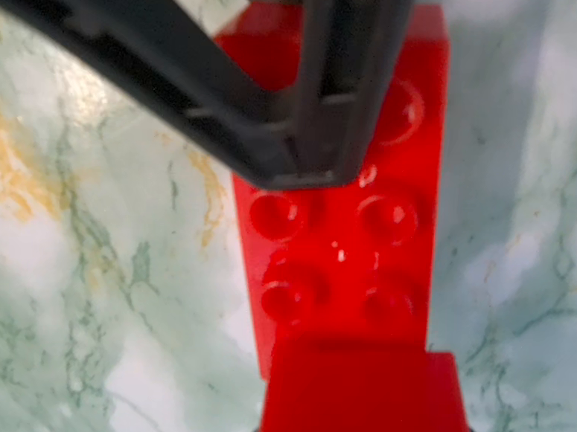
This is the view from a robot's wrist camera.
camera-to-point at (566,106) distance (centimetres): 10
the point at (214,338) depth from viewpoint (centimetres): 15
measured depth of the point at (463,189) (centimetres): 12
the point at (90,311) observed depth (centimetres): 15
